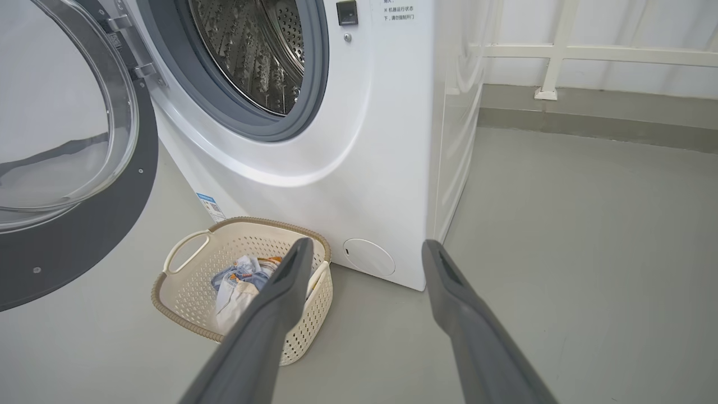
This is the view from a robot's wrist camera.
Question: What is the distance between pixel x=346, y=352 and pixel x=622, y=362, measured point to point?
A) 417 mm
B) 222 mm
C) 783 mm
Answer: A

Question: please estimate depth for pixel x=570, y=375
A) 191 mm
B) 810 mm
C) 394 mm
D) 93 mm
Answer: C

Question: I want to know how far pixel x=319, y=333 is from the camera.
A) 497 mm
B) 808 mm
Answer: A

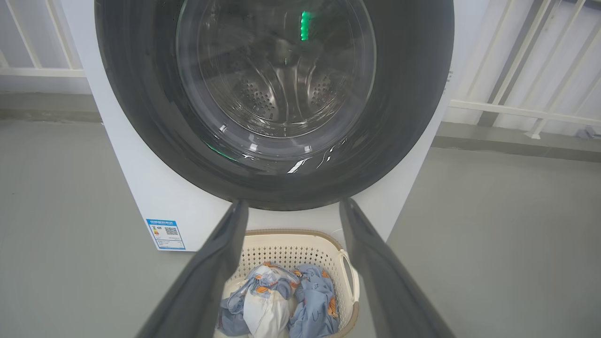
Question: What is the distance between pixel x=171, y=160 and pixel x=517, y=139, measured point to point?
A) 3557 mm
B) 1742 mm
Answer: B

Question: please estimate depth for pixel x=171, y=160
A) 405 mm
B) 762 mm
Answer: A

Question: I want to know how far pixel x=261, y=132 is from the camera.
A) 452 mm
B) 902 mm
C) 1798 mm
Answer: A

